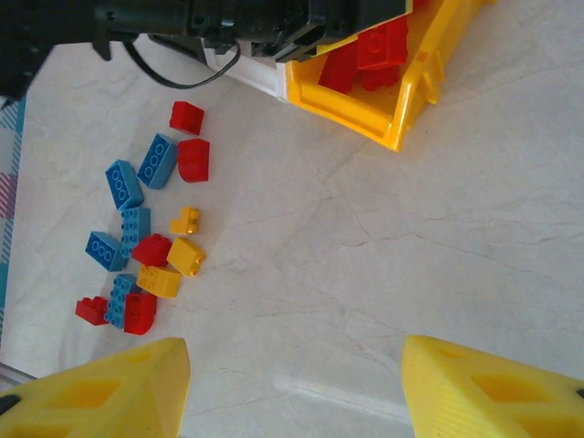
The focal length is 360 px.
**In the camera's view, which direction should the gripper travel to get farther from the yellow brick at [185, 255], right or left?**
right

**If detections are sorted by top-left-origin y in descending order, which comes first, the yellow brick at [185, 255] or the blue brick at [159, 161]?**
the yellow brick

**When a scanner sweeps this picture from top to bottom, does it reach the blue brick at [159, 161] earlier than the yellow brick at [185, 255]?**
yes

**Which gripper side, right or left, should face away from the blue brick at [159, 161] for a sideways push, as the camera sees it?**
right

